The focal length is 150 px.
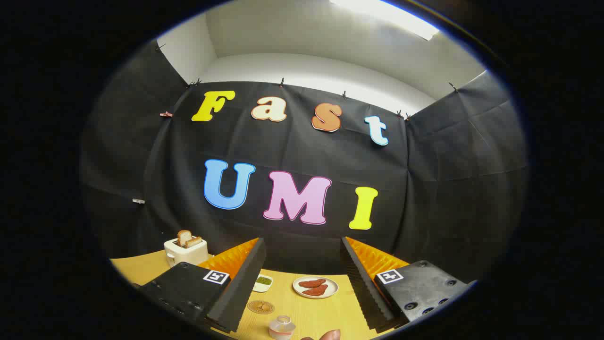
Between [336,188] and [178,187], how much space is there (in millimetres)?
981

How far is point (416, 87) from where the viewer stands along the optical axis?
133.7 cm

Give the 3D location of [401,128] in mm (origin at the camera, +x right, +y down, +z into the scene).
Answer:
(752, -432, 994)

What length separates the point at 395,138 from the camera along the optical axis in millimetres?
958

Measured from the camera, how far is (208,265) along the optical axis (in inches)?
3.03

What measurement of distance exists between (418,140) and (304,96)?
35.38 inches

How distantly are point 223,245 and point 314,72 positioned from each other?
5.765 feet

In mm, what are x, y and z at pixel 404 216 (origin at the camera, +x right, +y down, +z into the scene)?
(636, 297, 828)

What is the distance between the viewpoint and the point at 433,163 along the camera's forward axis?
0.738 meters

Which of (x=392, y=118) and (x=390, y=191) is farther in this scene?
(x=392, y=118)

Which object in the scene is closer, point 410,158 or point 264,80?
point 410,158

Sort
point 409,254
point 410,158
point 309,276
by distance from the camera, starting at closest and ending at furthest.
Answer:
point 309,276, point 409,254, point 410,158

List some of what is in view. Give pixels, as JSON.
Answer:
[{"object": "coaster", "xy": [260, 307]}, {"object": "cup", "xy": [281, 327]}]

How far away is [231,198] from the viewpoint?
0.760m

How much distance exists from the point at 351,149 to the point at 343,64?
1.342 metres

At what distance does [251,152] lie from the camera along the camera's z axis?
823 mm

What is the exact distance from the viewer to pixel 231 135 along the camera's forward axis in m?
0.834

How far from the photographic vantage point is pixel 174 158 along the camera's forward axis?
0.758 meters
